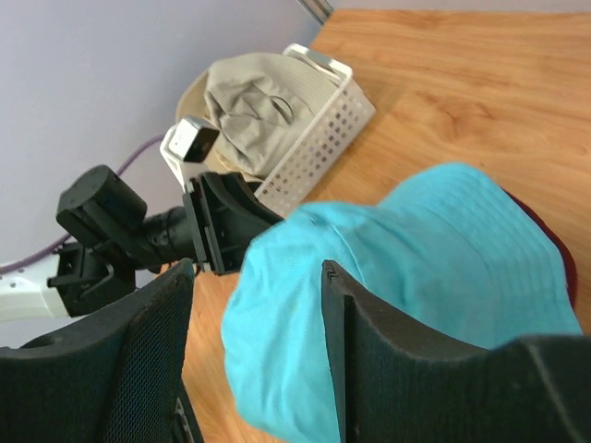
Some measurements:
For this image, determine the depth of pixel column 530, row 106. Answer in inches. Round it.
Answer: ~17 in.
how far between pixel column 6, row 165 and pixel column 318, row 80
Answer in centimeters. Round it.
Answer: ~56 cm.
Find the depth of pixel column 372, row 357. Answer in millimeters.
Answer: ~73 mm.
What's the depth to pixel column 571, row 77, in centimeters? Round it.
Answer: ~42 cm.
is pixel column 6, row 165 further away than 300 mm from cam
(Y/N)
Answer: Y.
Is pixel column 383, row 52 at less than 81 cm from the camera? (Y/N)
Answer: Y.
